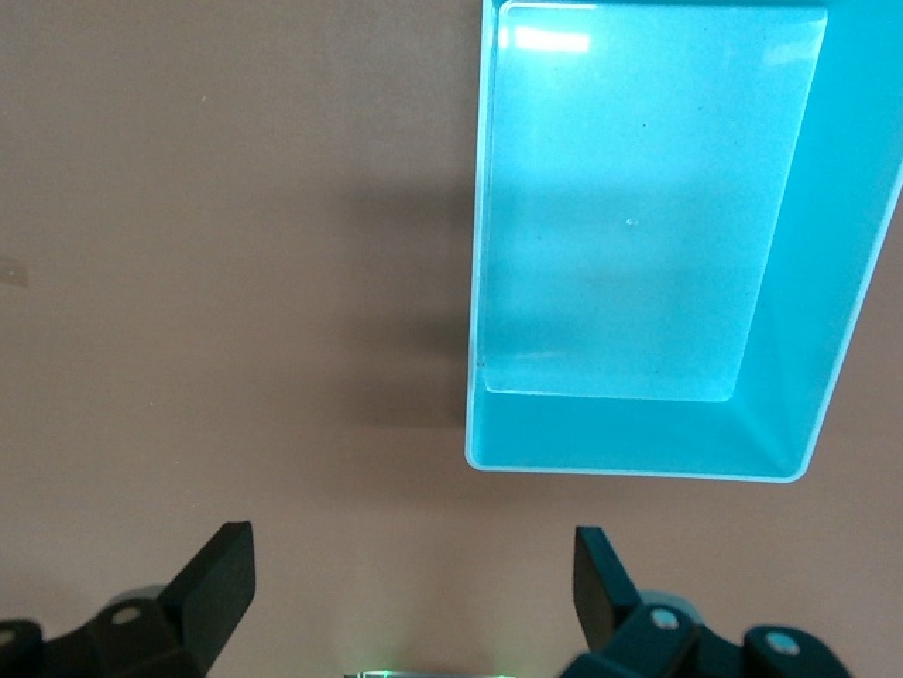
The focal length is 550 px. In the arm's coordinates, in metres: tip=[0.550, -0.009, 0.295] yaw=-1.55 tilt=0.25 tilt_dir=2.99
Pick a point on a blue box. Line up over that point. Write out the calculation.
Blue box: at (687, 163)
Going straight down, the gripper lands at: (453, 285)
Gap right in the image ≈ 0.174 m
Gap up in the image ≈ 0.094 m
Image right, in the arm's axes = (cos(yaw), sin(yaw)) = (cos(-1.55), sin(-1.55)) = (0.021, -1.000)
Image up, in the arm's axes = (-sin(yaw), cos(yaw)) = (1.000, 0.021)
Move = gap right · image right + gap up · image up = 0.174 · (0.021, -1.000) + 0.094 · (1.000, 0.021) = (0.098, -0.172) m
Goal = tip + move = (0.550, -0.009) + (0.098, -0.172) = (0.648, -0.181) m
Length of the move = √(0.098² + (-0.172)²) = 0.198 m
Lined up before the move (within 0.02 m)? 0.198 ≥ 0.02, so no
